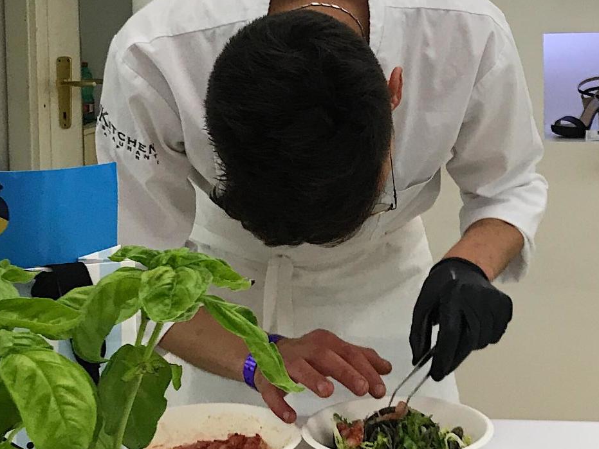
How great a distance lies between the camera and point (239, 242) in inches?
79.7

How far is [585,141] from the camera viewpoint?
10.4ft

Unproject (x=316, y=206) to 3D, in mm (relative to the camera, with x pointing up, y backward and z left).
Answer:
(21, -1370, -21)

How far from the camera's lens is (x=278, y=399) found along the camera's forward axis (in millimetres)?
1430

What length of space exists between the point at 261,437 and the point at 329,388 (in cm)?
16

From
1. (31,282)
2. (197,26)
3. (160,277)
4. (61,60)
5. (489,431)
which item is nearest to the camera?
(160,277)

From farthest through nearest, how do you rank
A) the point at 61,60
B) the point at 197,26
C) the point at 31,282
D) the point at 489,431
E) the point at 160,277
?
the point at 61,60, the point at 197,26, the point at 489,431, the point at 31,282, the point at 160,277

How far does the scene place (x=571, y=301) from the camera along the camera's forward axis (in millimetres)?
3213

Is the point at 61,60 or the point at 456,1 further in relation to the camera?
the point at 61,60

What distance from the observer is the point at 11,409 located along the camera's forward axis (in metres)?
0.67

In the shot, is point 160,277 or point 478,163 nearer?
point 160,277

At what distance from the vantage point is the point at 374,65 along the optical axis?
1.38 meters

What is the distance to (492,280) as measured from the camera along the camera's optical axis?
1831 mm

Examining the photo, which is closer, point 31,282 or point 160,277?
point 160,277

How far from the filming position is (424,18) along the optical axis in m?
1.81

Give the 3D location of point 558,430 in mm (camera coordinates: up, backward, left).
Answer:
(-257, -1422, -322)

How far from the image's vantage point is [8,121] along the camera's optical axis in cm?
349

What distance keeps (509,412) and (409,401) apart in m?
1.94

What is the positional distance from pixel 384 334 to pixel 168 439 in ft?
2.29

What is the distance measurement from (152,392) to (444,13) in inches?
46.5

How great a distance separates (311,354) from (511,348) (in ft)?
6.04

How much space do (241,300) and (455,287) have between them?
60 cm

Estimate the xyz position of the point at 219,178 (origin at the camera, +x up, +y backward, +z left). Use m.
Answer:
(0.06, -1.47, 0.10)
